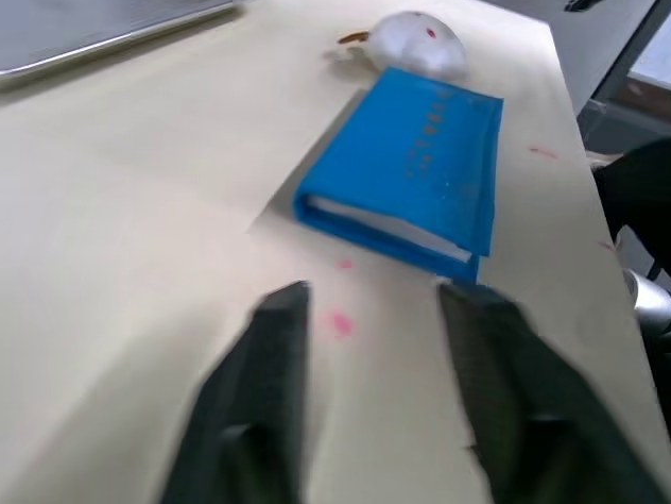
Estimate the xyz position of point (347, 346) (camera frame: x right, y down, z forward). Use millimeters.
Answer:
(4, 33, 147)

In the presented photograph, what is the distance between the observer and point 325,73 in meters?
0.308

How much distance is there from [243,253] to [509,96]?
30.9 cm

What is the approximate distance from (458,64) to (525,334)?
0.977ft

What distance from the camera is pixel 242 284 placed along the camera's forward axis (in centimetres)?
15.6

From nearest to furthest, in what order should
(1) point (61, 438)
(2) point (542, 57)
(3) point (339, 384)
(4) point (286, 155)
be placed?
(1) point (61, 438)
(3) point (339, 384)
(4) point (286, 155)
(2) point (542, 57)

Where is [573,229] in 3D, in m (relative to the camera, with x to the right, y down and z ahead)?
(0.135, -0.013, 0.235)

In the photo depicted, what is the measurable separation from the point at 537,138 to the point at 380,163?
0.596 ft

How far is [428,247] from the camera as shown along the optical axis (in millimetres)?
180

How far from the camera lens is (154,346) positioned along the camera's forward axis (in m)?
0.130

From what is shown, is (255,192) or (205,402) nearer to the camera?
(205,402)

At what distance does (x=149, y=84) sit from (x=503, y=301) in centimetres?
24.2

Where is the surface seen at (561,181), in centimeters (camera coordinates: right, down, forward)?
(14.8, -4.6, 27.3)

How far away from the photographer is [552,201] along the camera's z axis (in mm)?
251

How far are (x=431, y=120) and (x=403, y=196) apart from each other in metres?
0.085

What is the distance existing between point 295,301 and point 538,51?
21.98 inches

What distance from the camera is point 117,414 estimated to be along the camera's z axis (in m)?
0.114

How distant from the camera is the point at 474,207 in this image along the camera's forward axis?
0.620 feet

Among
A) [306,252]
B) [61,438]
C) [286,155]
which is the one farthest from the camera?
[286,155]

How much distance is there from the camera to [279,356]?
0.224ft

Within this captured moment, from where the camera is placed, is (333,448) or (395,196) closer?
(333,448)

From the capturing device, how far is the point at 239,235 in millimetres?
173

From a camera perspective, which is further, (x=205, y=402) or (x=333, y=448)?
(x=333, y=448)
